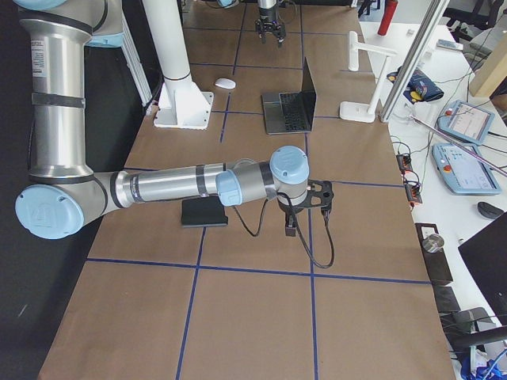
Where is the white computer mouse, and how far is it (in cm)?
(220, 82), 159.7 cm
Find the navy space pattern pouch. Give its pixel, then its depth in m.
(421, 87), 1.723 m
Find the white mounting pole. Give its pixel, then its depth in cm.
(182, 104), 137.6 cm
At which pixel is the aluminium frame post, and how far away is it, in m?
(434, 13), 1.022 m
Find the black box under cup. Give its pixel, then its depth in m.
(438, 269), 1.057 m
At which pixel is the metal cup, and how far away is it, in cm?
(432, 243), 108.1 cm
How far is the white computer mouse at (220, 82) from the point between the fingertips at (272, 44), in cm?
37.3
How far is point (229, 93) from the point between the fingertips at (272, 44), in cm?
34.0
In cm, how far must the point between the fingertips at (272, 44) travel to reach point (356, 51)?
38.2
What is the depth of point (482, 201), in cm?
128.8
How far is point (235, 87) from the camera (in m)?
1.583
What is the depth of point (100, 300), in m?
0.960
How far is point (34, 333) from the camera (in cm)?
94.6
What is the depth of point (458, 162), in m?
1.418
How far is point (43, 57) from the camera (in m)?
0.532
